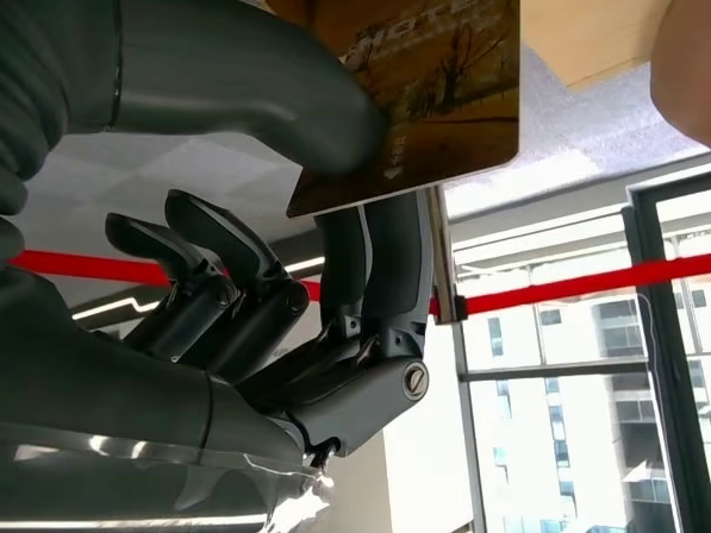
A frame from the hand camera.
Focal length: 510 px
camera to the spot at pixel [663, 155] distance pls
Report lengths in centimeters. Looking through the camera, the spot at pixel [663, 155] is about 259.1 cm away.
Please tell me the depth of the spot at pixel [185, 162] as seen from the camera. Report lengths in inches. In camera coordinates, the spot at pixel [185, 162] has a depth of 88.5 in.
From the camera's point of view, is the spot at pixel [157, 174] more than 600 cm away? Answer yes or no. No
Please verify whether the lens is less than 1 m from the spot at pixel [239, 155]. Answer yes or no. No
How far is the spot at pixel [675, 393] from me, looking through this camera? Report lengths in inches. The spot at pixel [675, 393] lies at roughly 117.7 in from the camera.
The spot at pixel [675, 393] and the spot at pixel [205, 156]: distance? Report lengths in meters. Between the spot at pixel [675, 393] and the spot at pixel [205, 156], the distance is 2.905 m.
